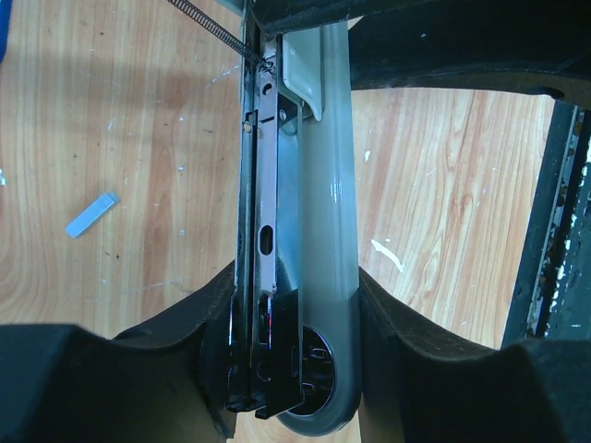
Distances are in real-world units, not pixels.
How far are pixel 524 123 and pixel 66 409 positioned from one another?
30.4cm

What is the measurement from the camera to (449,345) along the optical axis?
6.8 centimetres

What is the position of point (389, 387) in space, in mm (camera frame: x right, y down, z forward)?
(19, 35, 78)

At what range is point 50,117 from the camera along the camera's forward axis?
20.3 centimetres

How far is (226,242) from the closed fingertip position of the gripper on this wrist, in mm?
96

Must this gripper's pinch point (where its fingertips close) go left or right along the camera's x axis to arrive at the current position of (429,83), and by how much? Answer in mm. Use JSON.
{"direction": "right", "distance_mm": 43}

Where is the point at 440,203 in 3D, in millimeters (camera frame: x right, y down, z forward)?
(99, -15, 257)

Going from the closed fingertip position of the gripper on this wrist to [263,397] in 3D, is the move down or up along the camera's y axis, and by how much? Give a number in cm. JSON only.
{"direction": "down", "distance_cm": 3.1}

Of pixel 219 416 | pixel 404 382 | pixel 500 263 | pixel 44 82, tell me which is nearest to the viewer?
pixel 404 382

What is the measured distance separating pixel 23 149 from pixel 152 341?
0.201 metres

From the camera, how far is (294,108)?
116mm

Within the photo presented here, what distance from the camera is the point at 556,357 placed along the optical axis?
1.29 inches

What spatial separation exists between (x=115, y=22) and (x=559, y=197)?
338mm

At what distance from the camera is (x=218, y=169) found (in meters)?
0.225

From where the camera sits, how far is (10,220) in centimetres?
20.7

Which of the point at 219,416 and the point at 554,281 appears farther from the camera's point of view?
the point at 554,281

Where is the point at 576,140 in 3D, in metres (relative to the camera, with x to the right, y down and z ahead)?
(0.216, -0.066, 0.279)

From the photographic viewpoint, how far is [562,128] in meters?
0.280

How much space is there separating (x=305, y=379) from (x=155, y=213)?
0.153 metres

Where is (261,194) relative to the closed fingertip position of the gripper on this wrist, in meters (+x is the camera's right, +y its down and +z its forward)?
(-0.011, -0.028, -0.038)

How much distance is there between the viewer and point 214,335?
0.089m

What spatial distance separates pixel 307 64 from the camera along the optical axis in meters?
0.115

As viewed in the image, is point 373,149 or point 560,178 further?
point 560,178

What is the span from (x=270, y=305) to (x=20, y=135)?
19.3 cm

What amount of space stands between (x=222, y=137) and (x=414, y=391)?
193 millimetres

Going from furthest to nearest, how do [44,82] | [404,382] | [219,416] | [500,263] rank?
[500,263], [44,82], [219,416], [404,382]

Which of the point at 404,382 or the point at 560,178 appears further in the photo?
the point at 560,178
